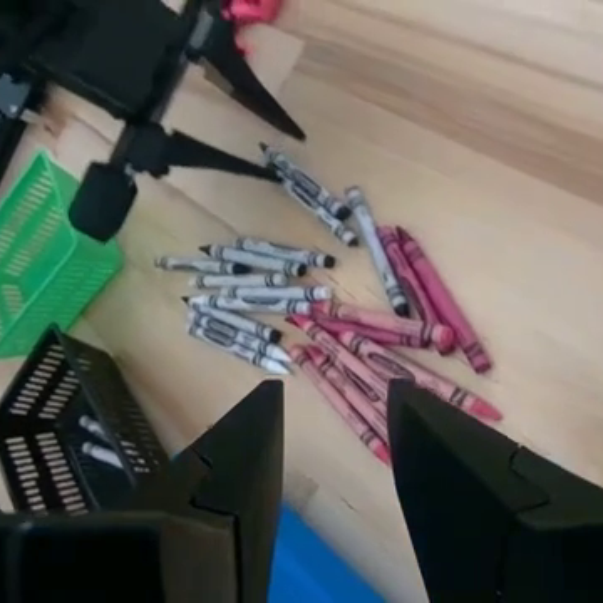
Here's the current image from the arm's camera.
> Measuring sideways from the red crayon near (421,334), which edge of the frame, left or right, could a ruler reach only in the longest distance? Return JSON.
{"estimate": "left"}
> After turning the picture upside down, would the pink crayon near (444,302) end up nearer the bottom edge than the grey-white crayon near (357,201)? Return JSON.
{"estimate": "no"}
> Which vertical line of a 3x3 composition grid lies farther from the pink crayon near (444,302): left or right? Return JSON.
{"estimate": "left"}
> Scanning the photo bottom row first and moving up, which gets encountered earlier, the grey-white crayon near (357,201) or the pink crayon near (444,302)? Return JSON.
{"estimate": "the pink crayon"}
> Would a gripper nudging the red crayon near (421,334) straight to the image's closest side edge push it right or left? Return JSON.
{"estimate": "right"}
